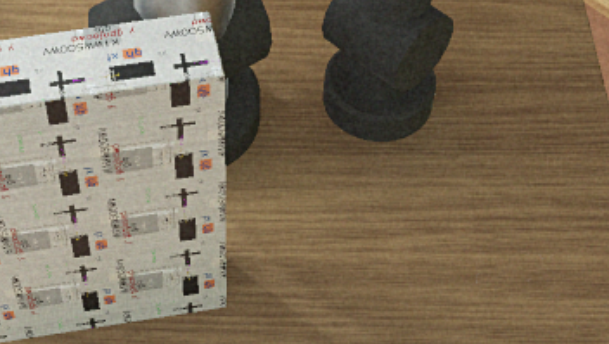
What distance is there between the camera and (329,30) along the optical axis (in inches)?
40.51

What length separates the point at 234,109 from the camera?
1054mm

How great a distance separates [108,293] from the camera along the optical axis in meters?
0.926

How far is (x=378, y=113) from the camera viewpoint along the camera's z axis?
1059 mm

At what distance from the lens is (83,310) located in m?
0.939

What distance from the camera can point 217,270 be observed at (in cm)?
93.4

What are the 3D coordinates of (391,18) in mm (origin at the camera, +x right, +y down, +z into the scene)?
(69, -122, 991)

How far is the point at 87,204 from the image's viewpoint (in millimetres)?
831

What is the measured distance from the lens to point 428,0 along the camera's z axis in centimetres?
99.2

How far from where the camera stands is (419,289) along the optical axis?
1000mm
